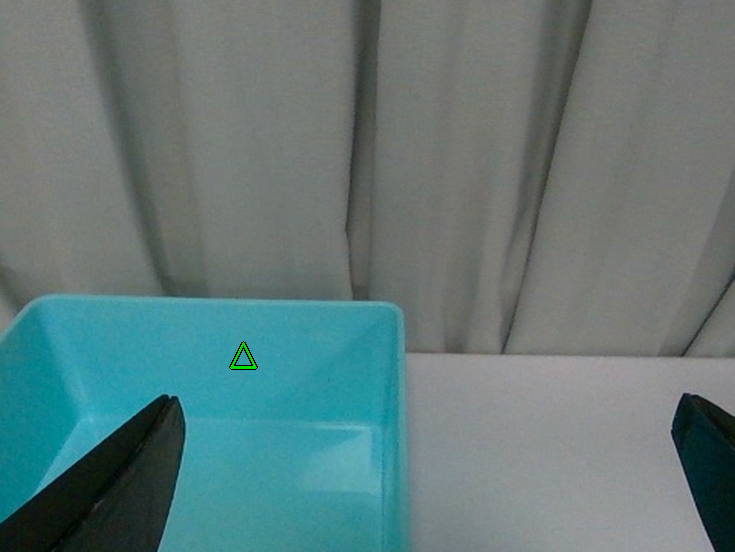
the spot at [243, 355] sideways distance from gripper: left 90 millimeters
